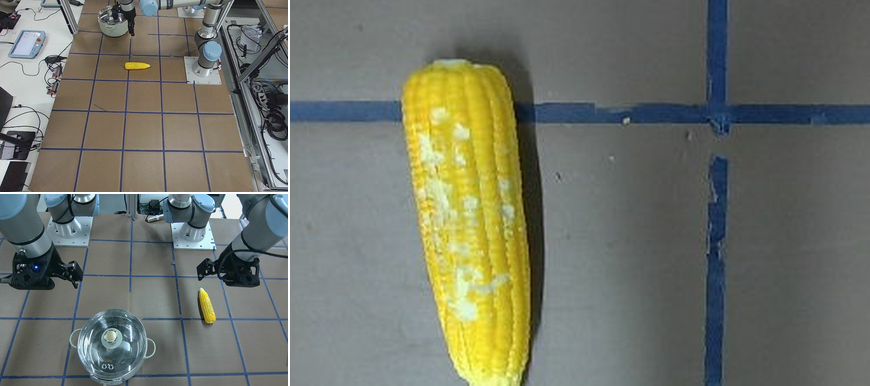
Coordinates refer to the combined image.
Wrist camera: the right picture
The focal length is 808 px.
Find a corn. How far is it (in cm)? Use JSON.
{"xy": [468, 232], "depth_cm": 37.3}
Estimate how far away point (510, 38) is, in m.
0.394
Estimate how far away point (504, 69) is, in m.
0.398
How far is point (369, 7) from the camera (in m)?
0.383
